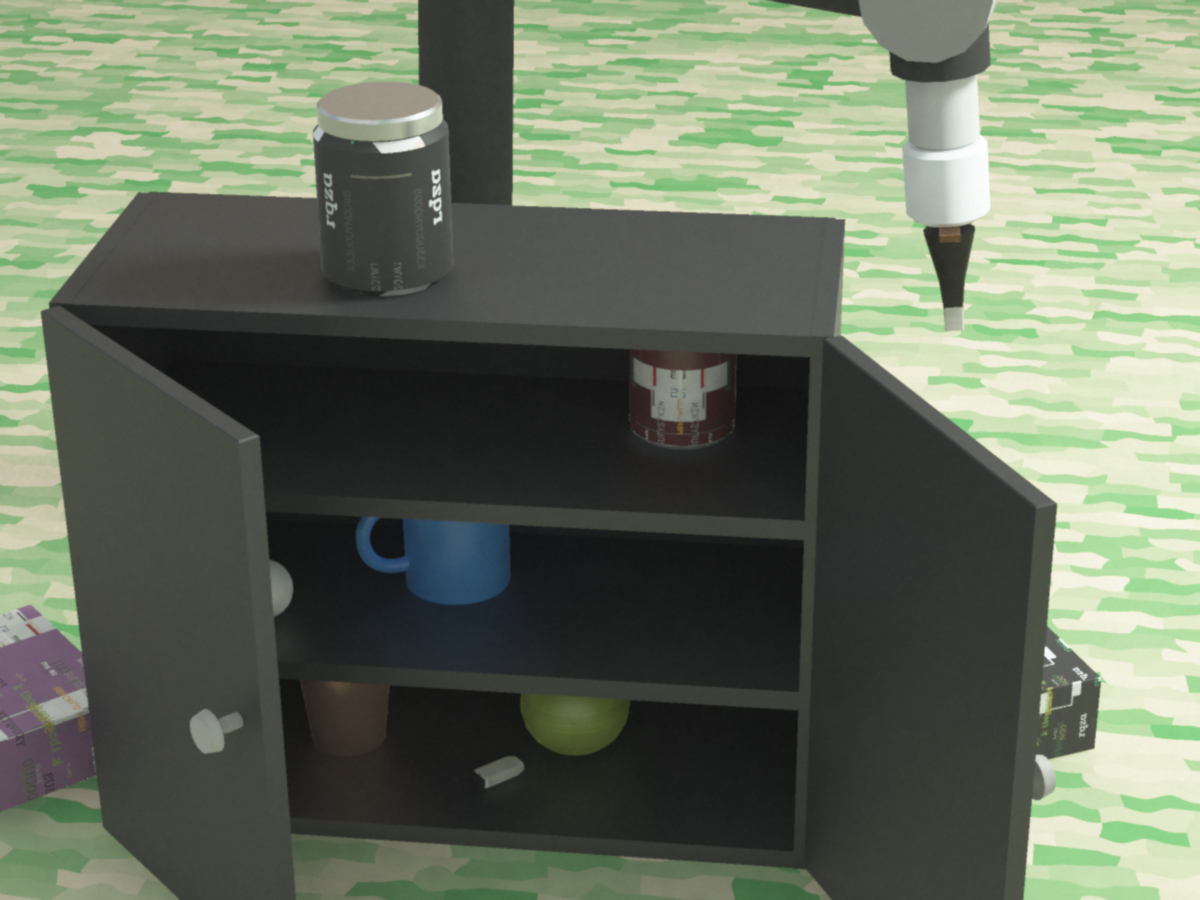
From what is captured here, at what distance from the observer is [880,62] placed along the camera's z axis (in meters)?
3.351

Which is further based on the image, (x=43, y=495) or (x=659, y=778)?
(x=43, y=495)

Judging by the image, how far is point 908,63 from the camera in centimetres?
186.0

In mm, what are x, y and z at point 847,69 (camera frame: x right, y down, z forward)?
(335, -514, 3325)

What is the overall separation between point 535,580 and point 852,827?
12.31 inches

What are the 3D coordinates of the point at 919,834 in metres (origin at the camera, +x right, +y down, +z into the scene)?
(0.202, 0.243, 1.553)

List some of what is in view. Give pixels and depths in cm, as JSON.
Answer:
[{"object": "jar", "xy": [383, 188], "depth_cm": 157.2}]

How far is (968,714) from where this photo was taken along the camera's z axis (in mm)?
1462

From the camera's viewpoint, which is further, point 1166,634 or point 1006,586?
point 1166,634

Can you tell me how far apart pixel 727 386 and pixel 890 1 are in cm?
34.0

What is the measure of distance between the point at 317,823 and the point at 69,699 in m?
0.216

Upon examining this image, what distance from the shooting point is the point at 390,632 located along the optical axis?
174.3cm

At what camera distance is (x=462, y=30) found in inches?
76.42

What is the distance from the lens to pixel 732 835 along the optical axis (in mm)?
1747

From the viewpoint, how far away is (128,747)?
1697 millimetres

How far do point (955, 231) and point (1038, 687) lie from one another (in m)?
0.587

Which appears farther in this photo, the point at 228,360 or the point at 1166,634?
the point at 1166,634

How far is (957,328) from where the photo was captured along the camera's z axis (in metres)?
1.964
